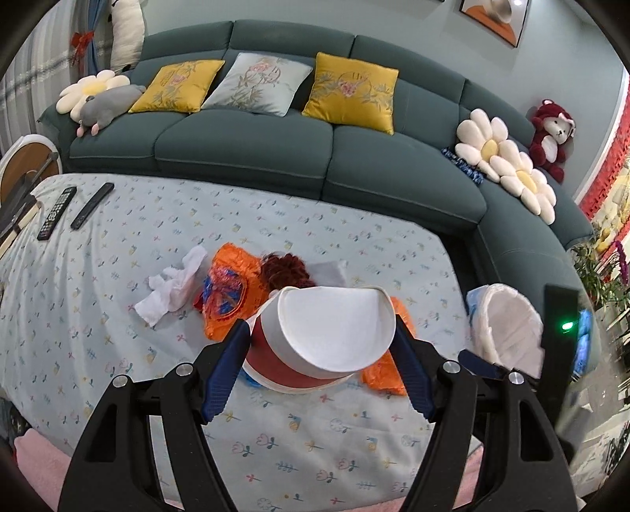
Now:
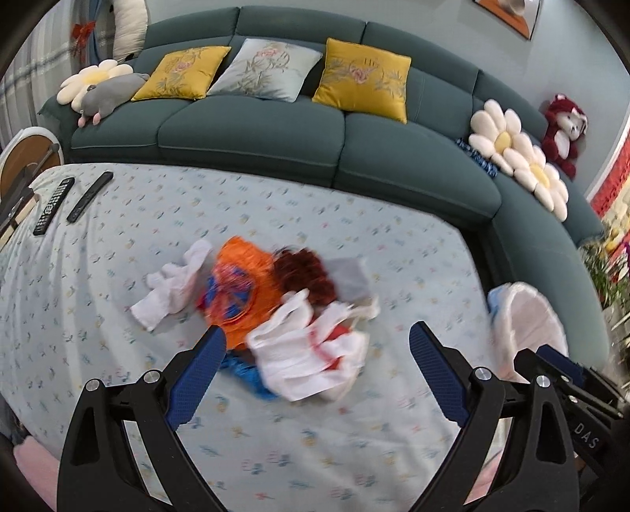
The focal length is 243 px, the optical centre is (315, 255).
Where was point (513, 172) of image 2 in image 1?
[499, 178]
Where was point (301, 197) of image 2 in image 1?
[288, 208]
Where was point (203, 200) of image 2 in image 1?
[199, 211]
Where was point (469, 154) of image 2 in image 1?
[455, 162]
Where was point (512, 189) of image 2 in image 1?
[497, 195]
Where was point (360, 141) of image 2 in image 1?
[347, 154]
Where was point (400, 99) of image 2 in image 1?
[387, 111]
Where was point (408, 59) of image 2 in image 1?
[396, 72]
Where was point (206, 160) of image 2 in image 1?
[200, 172]
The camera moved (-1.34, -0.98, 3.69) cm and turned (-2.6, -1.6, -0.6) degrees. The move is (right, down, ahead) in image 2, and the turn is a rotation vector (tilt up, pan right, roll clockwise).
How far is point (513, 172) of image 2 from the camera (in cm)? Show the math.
Same point in image 1: (499, 178)
Lens distortion: too large to triangulate
Depth ≈ 91.4 cm
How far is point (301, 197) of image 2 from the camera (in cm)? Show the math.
Same point in image 1: (288, 208)
Lens distortion: small
With the camera's turn undone = (288, 208) rotated by (2.6, 1.6, 0.6) degrees = (295, 196)
Parallax in x = 295 - 301 = -6 px, too small to triangulate
Depth ≈ 42.3 cm
